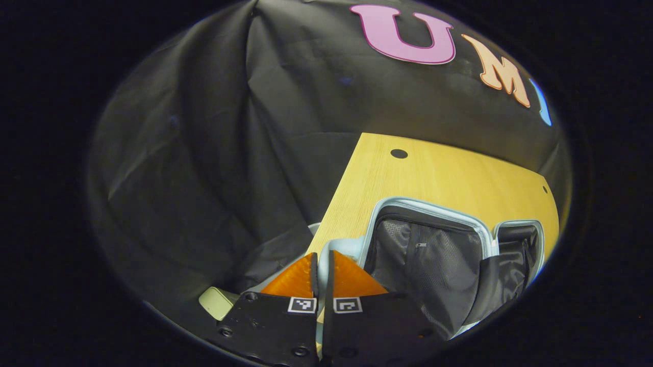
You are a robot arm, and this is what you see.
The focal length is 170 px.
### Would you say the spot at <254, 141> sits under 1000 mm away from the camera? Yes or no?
Yes.

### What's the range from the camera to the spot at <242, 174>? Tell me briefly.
It's about 625 mm away.

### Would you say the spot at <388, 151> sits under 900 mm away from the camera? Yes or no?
Yes.

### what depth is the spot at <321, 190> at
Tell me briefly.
I'd say 870 mm.

